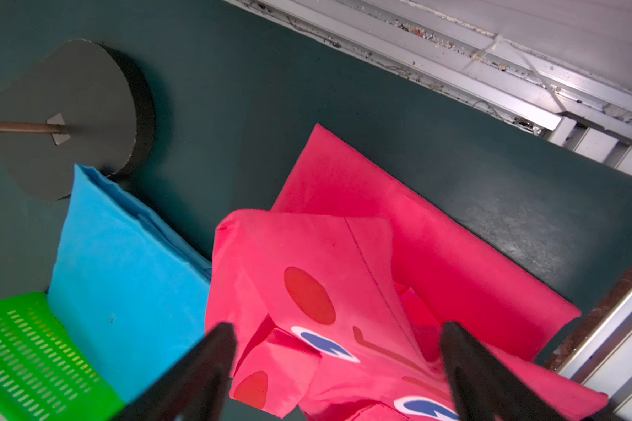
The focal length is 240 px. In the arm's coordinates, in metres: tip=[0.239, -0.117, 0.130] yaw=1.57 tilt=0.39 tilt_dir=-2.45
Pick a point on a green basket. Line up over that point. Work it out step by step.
Green basket: pixel (45, 386)
Spot straight below the gripper: (366, 243)
Error right in the image ≈ -0.335 m
Error up in the image ≈ -0.163 m
Image right, in the arm's axes = (cos(yaw), sin(yaw)) = (cos(1.57), sin(1.57)) = (0.001, 1.000)
Image up, in the arm's axes = (-sin(yaw), cos(yaw)) = (-1.000, 0.001)
Move = error right × image right + error up × image up = -0.335 × (0.001, 1.000) + (-0.163) × (-1.000, 0.001) = (0.163, -0.335) m
Goal = tip + move = (0.239, -0.117) + (0.163, -0.335) = (0.402, -0.452) m
Distance to move = √(0.163² + (-0.335)²) = 0.373 m
Lined up to begin with (within 0.02 m)? 0.373 ≥ 0.02, so no
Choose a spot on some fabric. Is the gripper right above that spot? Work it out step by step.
Fabric: pixel (130, 285)
Spot straight below the gripper: (366, 243)
Error right in the image ≈ -0.247 m
Error up in the image ≈ -0.059 m
Image right, in the arm's axes = (cos(yaw), sin(yaw)) = (cos(1.57), sin(1.57)) = (0.001, 1.000)
Image up, in the arm's axes = (-sin(yaw), cos(yaw)) = (-1.000, 0.001)
Move = error right × image right + error up × image up = -0.247 × (0.001, 1.000) + (-0.059) × (-1.000, 0.001) = (0.059, -0.247) m
Goal = tip + move = (0.239, -0.117) + (0.059, -0.247) = (0.298, -0.364) m
Distance to move = √(0.059² + (-0.247)²) = 0.254 m
Lined up (within 0.02 m)? 0.254 ≥ 0.02, so no
